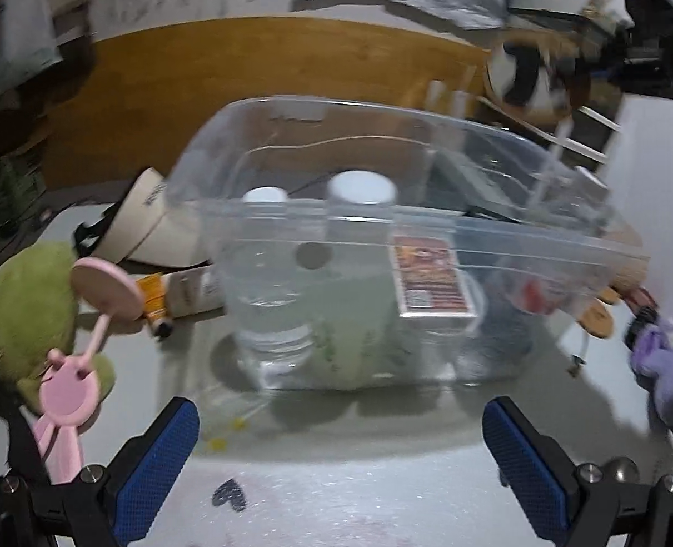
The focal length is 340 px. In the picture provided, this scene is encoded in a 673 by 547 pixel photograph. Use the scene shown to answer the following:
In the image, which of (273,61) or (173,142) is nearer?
(273,61)

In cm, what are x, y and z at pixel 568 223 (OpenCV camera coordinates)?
(17.7, -4.2, 21.6)

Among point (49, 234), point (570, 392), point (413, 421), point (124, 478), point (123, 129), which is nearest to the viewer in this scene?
point (124, 478)

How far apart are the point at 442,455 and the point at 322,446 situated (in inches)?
4.40

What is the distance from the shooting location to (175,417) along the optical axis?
0.303 feet

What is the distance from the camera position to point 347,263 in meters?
0.190

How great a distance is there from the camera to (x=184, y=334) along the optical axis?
1.126 feet

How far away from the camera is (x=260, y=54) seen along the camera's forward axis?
884 mm

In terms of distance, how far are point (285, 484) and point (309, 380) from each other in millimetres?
97

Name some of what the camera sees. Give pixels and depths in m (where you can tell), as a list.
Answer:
- pale table [341, 484]: 0.244 m
- pink stand [80, 367]: 0.252 m
- clear plastic container [452, 245]
- orange-and-cream tube [185, 295]: 0.338 m
- green plush toy [27, 312]
- red-printed box [433, 278]

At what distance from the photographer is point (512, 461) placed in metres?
0.078

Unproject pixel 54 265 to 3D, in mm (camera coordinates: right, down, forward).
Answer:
(-305, -16, 276)

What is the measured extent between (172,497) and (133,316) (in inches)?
8.03

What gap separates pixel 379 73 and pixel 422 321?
99.4 centimetres

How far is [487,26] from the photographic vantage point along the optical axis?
0.830 metres

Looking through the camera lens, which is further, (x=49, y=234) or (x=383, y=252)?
(x=49, y=234)

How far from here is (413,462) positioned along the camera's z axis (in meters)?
0.265

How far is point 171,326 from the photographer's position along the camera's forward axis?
33.3 cm
